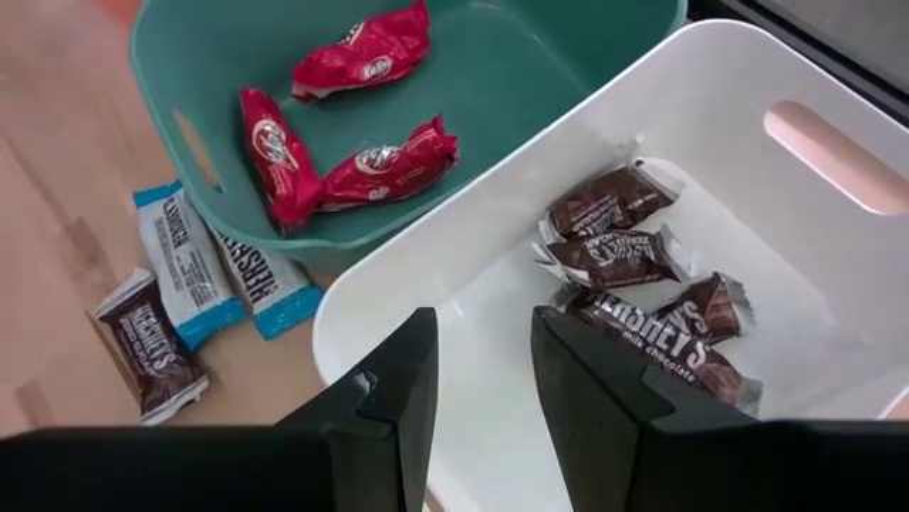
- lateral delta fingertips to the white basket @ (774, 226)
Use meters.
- Something like 0.134 m to the right.
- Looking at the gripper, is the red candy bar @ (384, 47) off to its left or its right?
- From what I can see, left.
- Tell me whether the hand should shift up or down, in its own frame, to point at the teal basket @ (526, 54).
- To aim directly at the teal basket @ (526, 54), the end effector must shift, in its own frame, up.
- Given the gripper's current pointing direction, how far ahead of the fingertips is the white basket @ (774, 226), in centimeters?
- 10.3 cm ahead.
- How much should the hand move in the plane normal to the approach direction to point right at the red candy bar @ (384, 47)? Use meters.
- It's 0.048 m to the left and 0.072 m up in the gripper's frame.
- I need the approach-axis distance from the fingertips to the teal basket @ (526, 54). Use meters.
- That'd be 0.192 m.
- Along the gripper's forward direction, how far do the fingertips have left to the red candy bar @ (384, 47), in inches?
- Still 6.9 in.
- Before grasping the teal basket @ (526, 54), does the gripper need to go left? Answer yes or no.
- no
